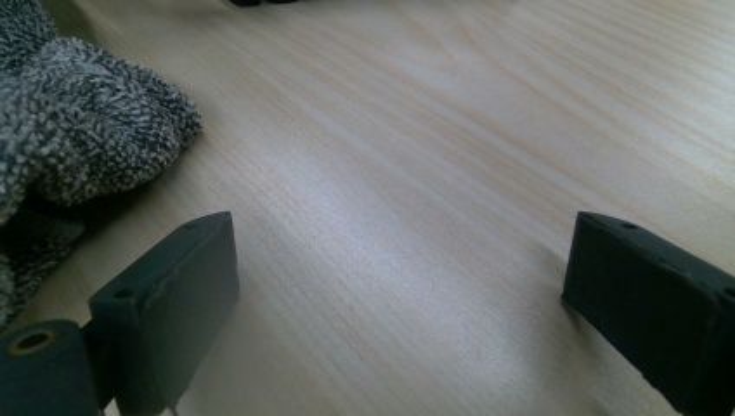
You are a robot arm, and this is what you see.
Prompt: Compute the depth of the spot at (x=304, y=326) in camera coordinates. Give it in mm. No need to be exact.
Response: Roughly 96 mm from the viewpoint.

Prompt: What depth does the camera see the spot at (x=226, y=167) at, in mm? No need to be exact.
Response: Looks like 119 mm.

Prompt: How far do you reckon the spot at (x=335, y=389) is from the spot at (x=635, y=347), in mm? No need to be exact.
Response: I'd say 63 mm.

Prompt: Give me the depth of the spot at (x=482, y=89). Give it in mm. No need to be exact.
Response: The camera is 133 mm from the spot at (x=482, y=89).

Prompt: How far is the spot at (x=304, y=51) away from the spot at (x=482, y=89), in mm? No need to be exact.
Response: Estimated: 68 mm.

